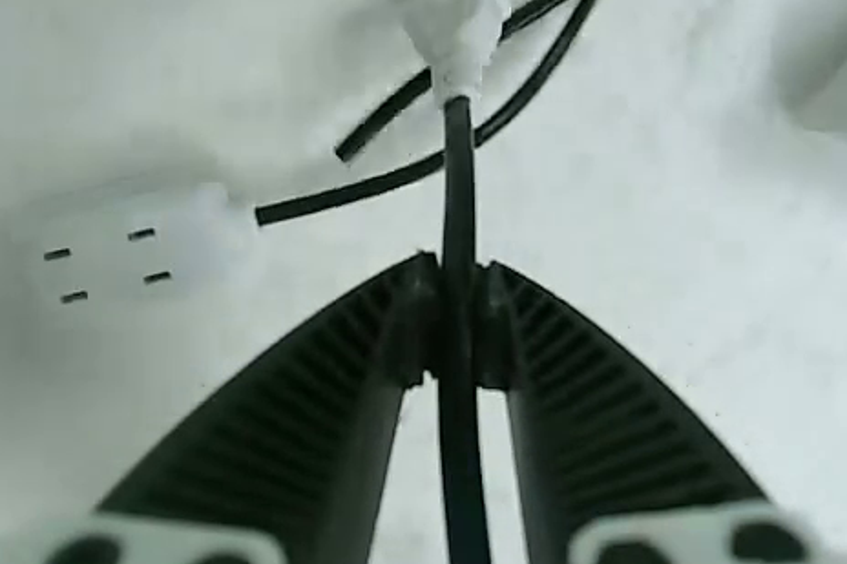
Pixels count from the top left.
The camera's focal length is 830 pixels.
the white plastic plug located at (135, 241) real-world length	5.9 cm
the white plastic plug located at (135, 241) width	3.3 cm
estimated depth of the white plastic plug located at (135, 241)	21.1 cm
